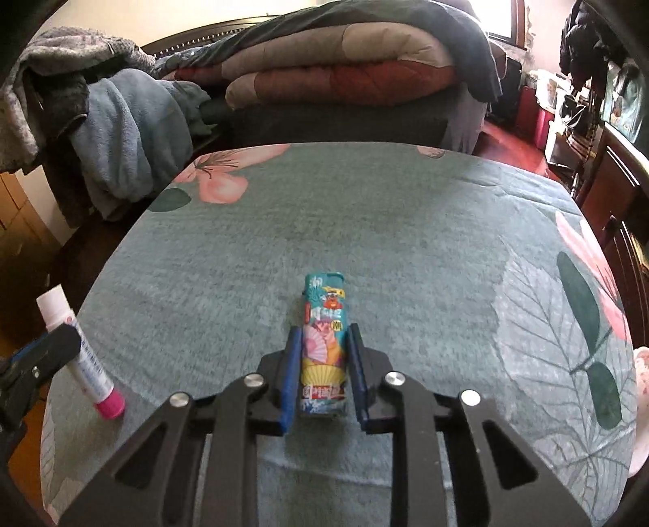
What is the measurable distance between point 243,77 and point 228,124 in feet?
0.507

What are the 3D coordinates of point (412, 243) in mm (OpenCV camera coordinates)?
(61, -18, 168)

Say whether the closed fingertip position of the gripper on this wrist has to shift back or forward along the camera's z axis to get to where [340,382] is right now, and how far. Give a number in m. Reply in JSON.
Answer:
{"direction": "back", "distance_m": 0.023}

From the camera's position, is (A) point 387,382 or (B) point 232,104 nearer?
(A) point 387,382

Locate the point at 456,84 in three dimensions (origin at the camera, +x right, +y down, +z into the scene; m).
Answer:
(0.247, -0.350, 0.327)

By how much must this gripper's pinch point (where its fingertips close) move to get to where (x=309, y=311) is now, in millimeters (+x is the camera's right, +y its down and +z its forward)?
(-10, -14, 0)

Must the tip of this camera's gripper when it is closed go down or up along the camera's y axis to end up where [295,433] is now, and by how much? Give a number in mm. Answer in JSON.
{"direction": "down", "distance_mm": 43}

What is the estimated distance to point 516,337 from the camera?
0.115 m

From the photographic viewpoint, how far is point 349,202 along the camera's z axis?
0.663 ft

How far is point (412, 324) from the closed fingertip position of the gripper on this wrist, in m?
0.048

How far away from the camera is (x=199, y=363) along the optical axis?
12.7 cm

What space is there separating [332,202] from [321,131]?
1.128ft

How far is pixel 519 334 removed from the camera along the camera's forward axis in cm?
11.6

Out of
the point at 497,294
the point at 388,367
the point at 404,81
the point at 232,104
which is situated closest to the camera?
the point at 388,367

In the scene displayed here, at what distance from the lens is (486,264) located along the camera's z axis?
0.151m

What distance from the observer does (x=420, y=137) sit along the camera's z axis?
1.209ft

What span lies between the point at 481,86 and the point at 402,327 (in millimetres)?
441

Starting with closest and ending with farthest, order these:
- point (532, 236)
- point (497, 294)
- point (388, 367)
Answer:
1. point (388, 367)
2. point (497, 294)
3. point (532, 236)

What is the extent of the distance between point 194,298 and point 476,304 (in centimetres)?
18.7

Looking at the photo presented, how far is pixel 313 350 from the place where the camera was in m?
0.115

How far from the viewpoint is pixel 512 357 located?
109 mm

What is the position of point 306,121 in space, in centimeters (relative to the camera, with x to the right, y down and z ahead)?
(-4.1, -31.5, 46.4)

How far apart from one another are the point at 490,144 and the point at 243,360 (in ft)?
6.525

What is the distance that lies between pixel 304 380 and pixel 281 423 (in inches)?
1.70

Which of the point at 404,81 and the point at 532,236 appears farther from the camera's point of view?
the point at 404,81

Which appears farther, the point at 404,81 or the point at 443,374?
the point at 404,81

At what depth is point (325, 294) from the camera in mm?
135
